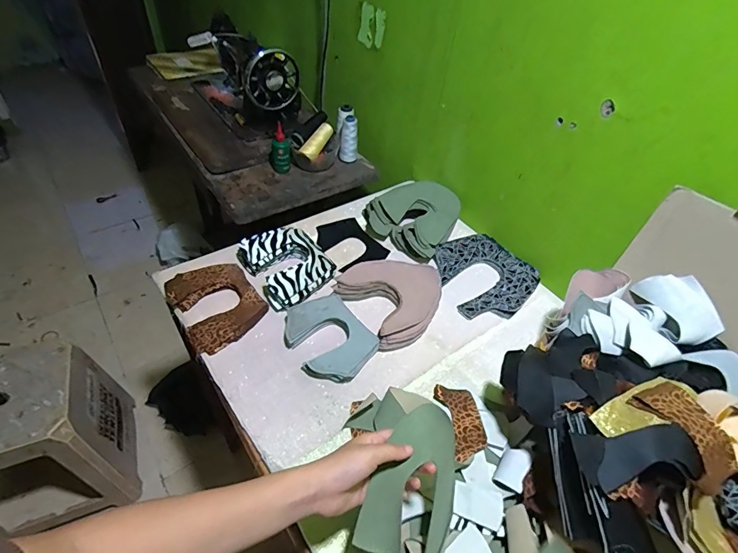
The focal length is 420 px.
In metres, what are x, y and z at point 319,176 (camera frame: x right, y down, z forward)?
(-0.119, -0.242, 1.004)

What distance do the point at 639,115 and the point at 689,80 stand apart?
0.211ft

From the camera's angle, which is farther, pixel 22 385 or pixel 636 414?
pixel 22 385

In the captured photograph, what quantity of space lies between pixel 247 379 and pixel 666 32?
2.375 ft

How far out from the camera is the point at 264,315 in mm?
712

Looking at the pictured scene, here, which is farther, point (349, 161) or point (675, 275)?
point (349, 161)

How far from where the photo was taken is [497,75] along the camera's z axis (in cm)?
71.7

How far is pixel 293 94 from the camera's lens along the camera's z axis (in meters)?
1.002

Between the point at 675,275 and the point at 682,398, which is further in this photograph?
the point at 675,275

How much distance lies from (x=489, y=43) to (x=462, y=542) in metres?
0.747

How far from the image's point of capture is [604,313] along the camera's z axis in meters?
0.575

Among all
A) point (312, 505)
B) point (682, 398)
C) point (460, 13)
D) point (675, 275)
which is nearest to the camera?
point (312, 505)

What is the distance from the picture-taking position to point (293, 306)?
2.325ft

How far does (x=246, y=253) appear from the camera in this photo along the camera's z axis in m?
0.760

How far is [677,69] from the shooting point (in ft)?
1.702

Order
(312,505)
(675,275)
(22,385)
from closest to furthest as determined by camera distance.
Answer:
1. (312,505)
2. (675,275)
3. (22,385)

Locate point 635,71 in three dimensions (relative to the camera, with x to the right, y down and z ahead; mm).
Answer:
(354, -273, 552)

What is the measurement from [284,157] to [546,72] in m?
0.575

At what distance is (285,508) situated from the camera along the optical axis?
386 millimetres

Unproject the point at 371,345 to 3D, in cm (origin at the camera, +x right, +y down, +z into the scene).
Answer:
(0.4, 11.1, 66.5)

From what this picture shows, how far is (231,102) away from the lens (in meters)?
1.168

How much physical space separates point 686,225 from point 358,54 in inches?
31.08

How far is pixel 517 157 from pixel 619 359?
38.6 centimetres
